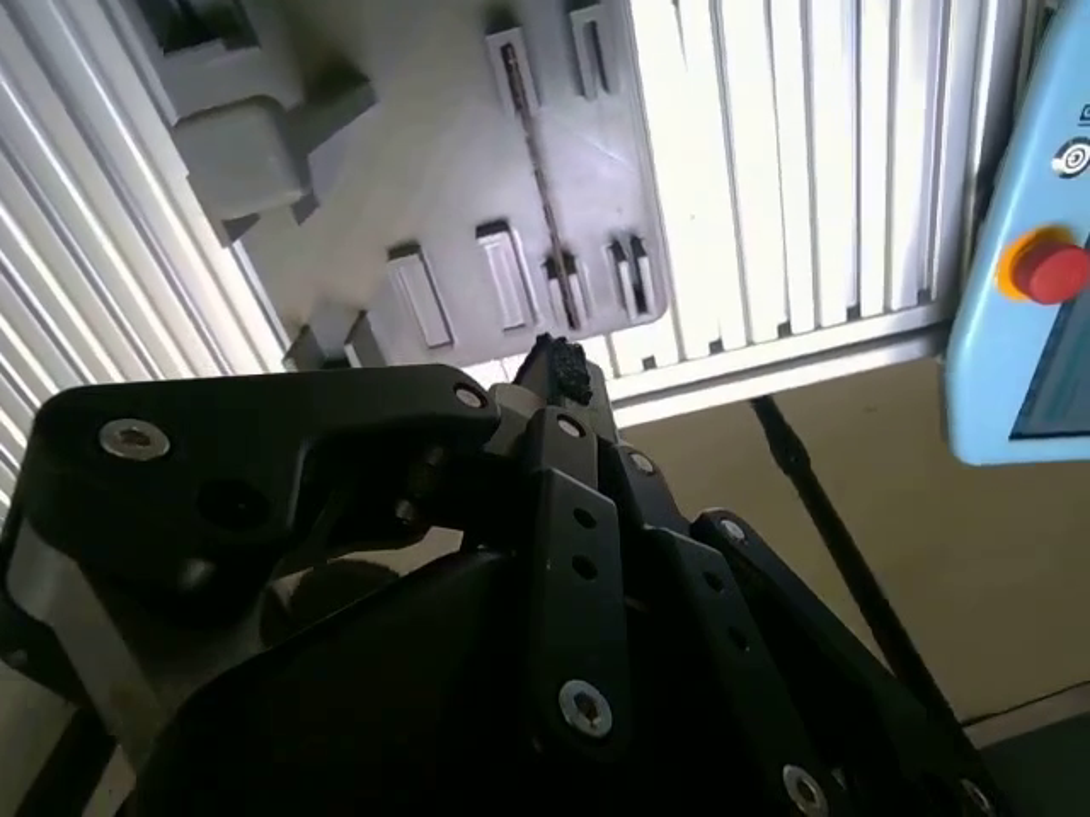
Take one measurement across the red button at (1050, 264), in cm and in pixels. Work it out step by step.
True size ≈ 2.9 cm
Edge pixels: (1050, 240), (1050, 303)
Apparent size = 303 - 240 = 63 px
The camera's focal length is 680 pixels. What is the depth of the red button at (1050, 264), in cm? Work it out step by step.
Distance from the camera = focal length * true size / apparent size = 680 * 2.9 / 63 = 31.3 cm
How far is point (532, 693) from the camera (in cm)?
6.2
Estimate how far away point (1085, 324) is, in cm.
35.0
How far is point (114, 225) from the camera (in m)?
0.341
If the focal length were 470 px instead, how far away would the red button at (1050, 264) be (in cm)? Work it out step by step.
Distance from the camera = focal length * true size / apparent size = 470 * 2.9 / 63 = 21.6 cm
